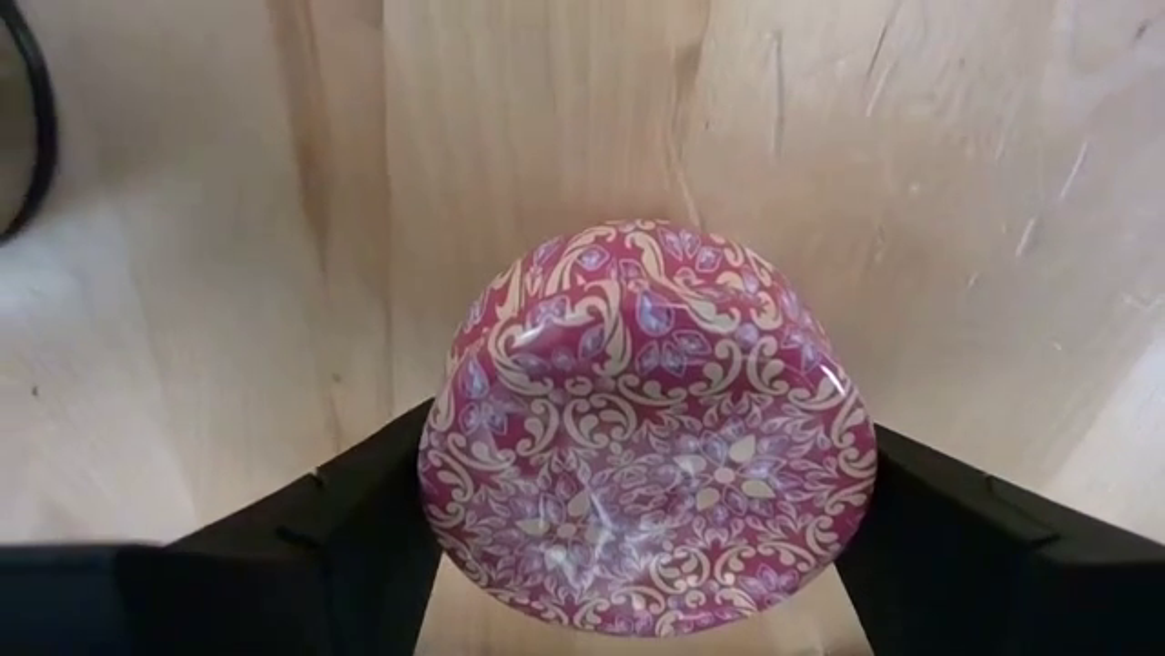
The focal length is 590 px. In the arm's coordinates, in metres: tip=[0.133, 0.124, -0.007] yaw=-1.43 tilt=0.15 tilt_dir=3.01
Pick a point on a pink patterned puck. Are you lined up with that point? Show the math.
Pink patterned puck: pixel (648, 429)
Where the gripper would land: (638, 426)
Offset right in the picture ≈ -0.001 m
Offset up in the picture ≈ 0.021 m
Picture right, in the arm's axes = (cos(yaw), sin(yaw)) = (cos(-1.43), sin(-1.43)) = (0.140, -0.990)
Picture up, in the arm's axes = (-sin(yaw), cos(yaw)) = (0.990, 0.140)
Move = offset right × picture right + offset up × picture up = -0.001 × (0.140, -0.990) + 0.021 × (0.990, 0.140) = (0.021, 0.004) m
Goal = tip + move = (0.133, 0.124) + (0.021, 0.004) = (0.154, 0.128) m
Distance to move = √(0.021² + 0.004²) = 0.021 m
Lined up (within 0.02 m)? 0.021 ≥ 0.02, so no
